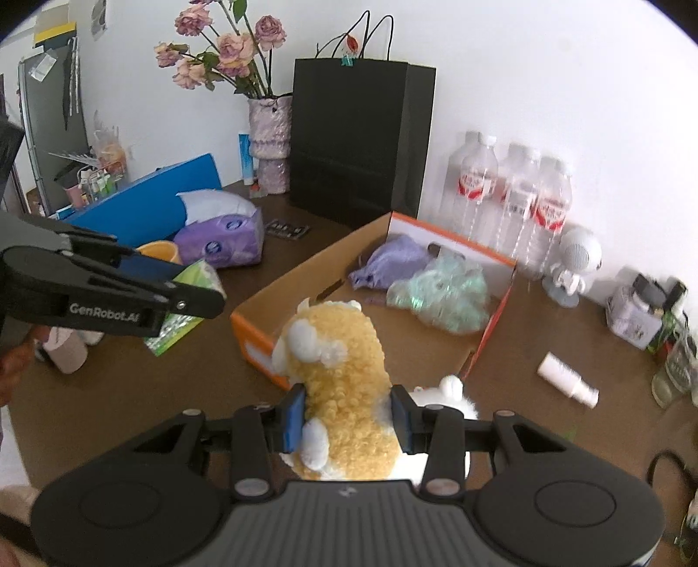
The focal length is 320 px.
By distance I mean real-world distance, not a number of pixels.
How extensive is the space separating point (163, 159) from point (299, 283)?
4.214 feet

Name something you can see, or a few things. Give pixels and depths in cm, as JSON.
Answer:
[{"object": "plush toy", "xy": [344, 392], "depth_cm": 13.3}, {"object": "dark brown table", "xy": [130, 392], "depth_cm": 32.4}]

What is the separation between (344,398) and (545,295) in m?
0.525

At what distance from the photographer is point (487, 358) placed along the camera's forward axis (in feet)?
1.302

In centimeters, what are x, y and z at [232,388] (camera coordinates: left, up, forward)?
(13.2, -8.3, 34.4)

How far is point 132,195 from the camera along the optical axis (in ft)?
1.316

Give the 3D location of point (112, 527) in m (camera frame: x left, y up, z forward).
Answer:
(0.040, -0.036, 0.035)

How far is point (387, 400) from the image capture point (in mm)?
137

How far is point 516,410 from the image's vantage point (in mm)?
338

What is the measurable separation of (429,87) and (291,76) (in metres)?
0.356

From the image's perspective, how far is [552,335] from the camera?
0.435 metres

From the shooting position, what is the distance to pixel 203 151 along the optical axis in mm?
975

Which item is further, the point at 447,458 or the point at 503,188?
the point at 503,188

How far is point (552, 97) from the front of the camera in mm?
370

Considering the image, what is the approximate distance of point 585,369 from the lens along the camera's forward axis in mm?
385

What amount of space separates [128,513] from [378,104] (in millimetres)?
557

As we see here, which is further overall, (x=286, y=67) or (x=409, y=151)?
(x=286, y=67)

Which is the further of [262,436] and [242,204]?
[242,204]
